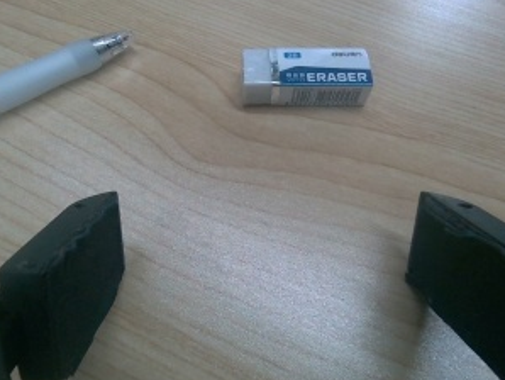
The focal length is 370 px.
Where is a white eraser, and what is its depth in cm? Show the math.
Position in the image: (294, 77)
Edge pixels: (243, 77), (371, 77)
Size in the image = 371 - 243 = 128 px
Real size ~ 4.3 cm
Depth = focal length * real size / size in the image = 370 * 4.3 / 128 = 12.4 cm
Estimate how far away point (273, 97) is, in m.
0.127
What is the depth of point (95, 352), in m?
0.095
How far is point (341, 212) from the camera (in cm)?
11.4
